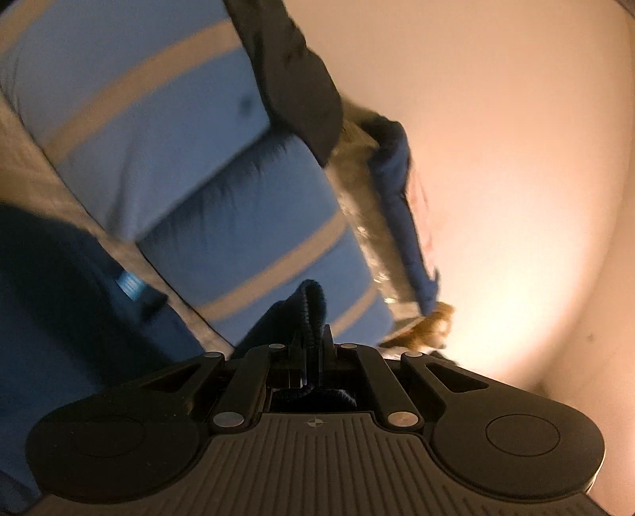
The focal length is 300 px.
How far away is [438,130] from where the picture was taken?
69.6 cm

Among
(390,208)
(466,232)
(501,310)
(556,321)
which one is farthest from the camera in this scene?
(556,321)

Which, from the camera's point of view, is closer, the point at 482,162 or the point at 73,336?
the point at 73,336

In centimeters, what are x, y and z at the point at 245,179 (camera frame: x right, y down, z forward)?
(-9.9, -12.3, 39.8)

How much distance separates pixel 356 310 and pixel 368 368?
547 mm

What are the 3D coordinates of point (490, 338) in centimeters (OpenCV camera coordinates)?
(100.0, 41.6, 142.3)

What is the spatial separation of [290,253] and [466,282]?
0.922 metres

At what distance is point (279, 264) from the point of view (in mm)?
484

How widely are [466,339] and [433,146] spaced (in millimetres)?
1085

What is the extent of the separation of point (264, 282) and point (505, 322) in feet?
4.801

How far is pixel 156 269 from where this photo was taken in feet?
1.397

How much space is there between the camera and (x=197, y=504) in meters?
0.034

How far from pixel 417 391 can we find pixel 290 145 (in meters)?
0.403

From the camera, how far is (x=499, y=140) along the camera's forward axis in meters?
0.721

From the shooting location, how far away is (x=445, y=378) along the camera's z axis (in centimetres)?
8.0

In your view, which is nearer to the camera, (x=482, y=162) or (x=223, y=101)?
(x=223, y=101)

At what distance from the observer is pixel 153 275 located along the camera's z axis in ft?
1.377

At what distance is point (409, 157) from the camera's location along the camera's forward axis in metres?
0.545

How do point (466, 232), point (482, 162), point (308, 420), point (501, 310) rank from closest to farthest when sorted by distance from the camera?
point (308, 420), point (482, 162), point (466, 232), point (501, 310)

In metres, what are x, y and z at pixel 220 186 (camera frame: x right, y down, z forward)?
(-0.136, -0.113, 0.396)

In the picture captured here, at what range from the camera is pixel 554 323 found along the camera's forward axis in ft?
5.009

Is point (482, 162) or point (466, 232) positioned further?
point (466, 232)

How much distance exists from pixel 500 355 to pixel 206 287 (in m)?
1.904
